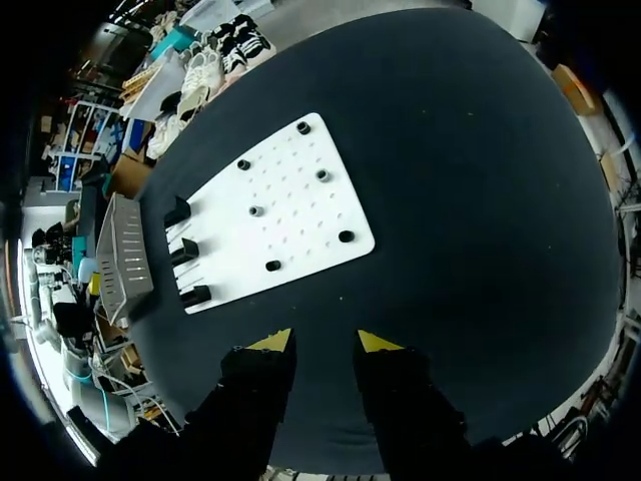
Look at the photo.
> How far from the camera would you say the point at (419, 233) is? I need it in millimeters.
The photo places the point at (419, 233) at a depth of 175mm.
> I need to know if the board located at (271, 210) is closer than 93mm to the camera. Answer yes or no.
No
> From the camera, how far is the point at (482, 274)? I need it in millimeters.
The distance between the lens and the point at (482, 274) is 156mm.
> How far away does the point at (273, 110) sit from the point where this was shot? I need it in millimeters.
From where the picture was taken, the point at (273, 110) is about 216mm away.
